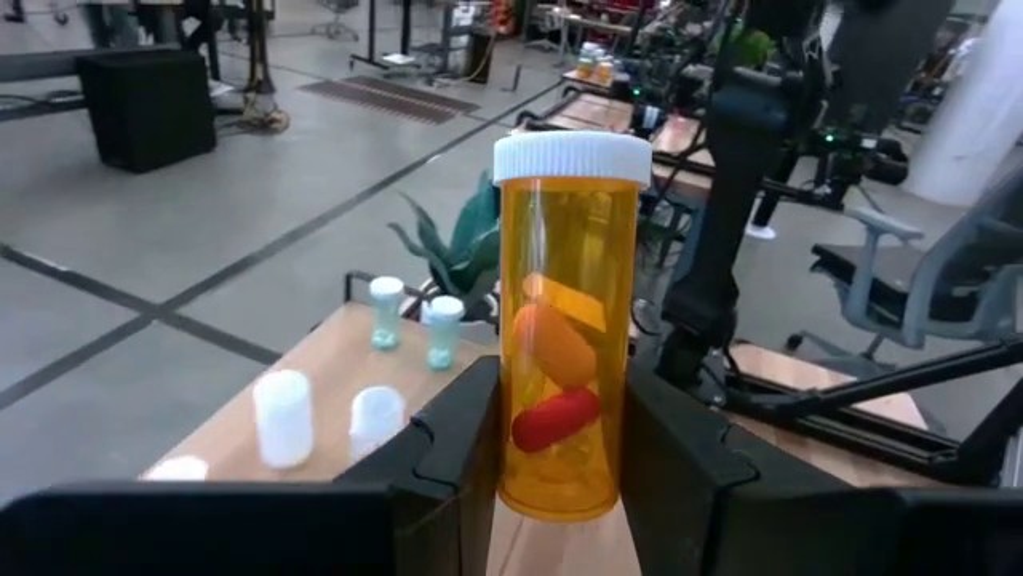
What's the physical length of the yellow bottle at (569, 175) (metres)? Answer in a sentence. Answer: The real-world length of the yellow bottle at (569, 175) comes to approximately 0.063 m.
Looking at this photo, what's the depth of the yellow bottle at (569, 175) (metres)? Tell me briefly. Answer: The depth at the yellow bottle at (569, 175) is 0.082 m.
In the real world, how wide is the yellow bottle at (569, 175) (metres)? Answer in a sentence. Answer: The width across the yellow bottle at (569, 175) works out to 0.022 m.
